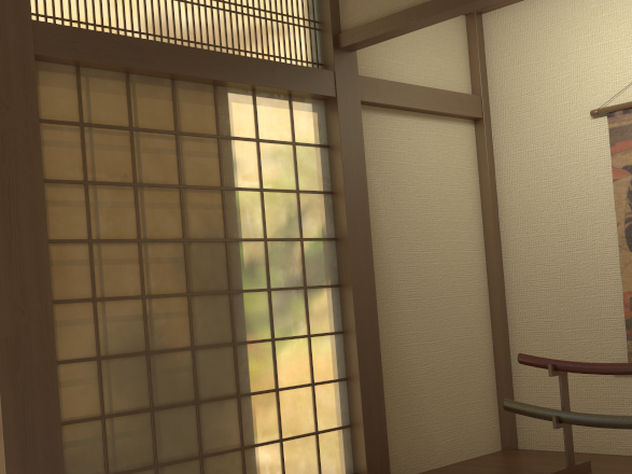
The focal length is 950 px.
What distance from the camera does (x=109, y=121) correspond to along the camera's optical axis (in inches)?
164

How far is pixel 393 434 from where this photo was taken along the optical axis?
5.28 meters

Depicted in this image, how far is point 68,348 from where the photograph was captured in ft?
12.8

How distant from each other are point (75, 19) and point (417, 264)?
8.04ft

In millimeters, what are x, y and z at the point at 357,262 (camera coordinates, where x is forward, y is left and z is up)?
(5106, -223, -136)

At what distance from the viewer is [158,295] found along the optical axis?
13.9 feet

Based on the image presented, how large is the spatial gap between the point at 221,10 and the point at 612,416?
9.04ft

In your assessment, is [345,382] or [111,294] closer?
[111,294]

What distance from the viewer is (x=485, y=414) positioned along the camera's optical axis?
5.92 meters

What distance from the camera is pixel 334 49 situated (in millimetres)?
5149

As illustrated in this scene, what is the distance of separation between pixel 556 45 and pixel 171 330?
3036 mm

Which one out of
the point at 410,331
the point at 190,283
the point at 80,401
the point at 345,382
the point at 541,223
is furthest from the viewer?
the point at 541,223

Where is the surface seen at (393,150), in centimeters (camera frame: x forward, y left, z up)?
(554, -44, 50)

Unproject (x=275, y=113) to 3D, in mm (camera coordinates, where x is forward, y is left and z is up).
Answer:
(4913, 211, 628)

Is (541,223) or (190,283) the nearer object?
(190,283)

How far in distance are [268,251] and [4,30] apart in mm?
1673

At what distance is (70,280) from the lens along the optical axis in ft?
12.9

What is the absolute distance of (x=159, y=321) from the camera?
167 inches

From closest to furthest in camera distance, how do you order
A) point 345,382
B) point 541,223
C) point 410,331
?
1. point 345,382
2. point 410,331
3. point 541,223

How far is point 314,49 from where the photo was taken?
518 cm

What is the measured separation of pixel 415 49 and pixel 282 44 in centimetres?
110

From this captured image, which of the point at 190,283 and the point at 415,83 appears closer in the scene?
the point at 190,283

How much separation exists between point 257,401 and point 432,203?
5.92ft
